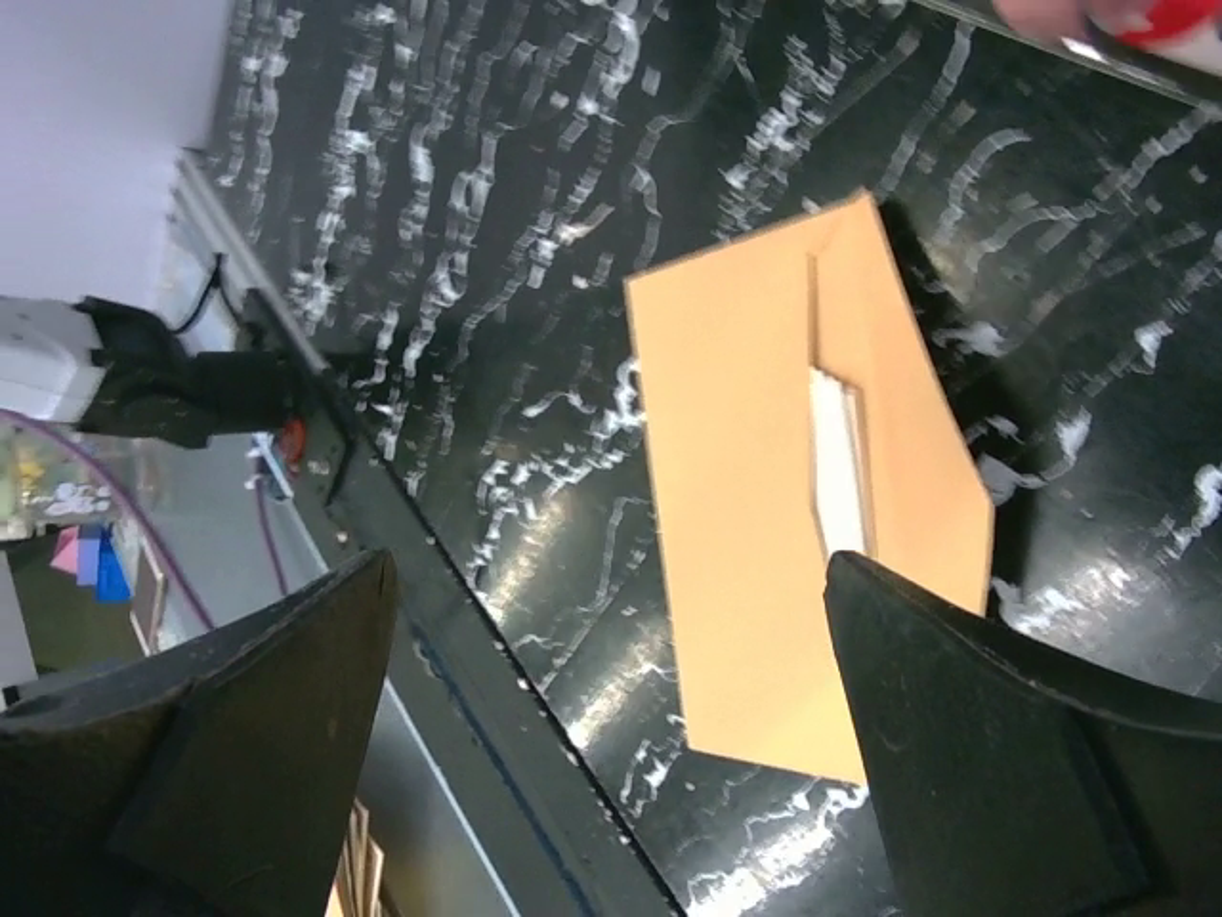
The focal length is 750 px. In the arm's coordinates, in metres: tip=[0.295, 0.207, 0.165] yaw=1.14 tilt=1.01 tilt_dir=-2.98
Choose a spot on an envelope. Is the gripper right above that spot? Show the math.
Envelope: at (736, 319)
Going straight down, the gripper lands at: (907, 489)
Gap right in the picture ≈ -0.074 m
Gap up in the picture ≈ 0.064 m
Picture right, in the arm's axes = (cos(yaw), sin(yaw)) = (cos(1.14), sin(1.14)) = (0.418, 0.909)
Picture up, in the arm's axes = (-sin(yaw), cos(yaw)) = (-0.909, 0.418)
Move = gap right * picture right + gap up * picture up = -0.074 * (0.418, 0.909) + 0.064 * (-0.909, 0.418) = (-0.089, -0.041) m
Target = tip + move = (0.295, 0.207) + (-0.089, -0.041) = (0.206, 0.166) m
Length of the move = sqrt((-0.089)^2 + (-0.041)^2) = 0.098 m
Lined up (within 0.02 m)? 0.098 >= 0.02, so no
